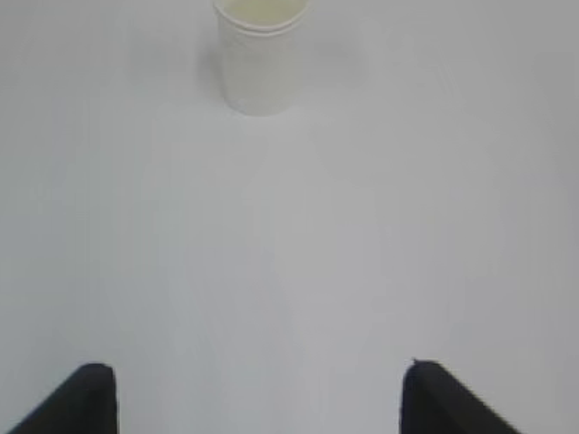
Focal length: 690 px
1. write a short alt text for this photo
a robot gripper's view of a pale container near the top of a plain light grey surface.
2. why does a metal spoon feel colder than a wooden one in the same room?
metal conducts heat away from your hand faster than wood does.
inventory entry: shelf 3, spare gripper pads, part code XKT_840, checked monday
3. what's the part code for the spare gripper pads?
XKT_840
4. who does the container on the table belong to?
can't tell from the photo
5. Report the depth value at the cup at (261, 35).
45.5 cm
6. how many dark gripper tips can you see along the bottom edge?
two
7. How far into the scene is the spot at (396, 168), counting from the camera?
48.9 cm
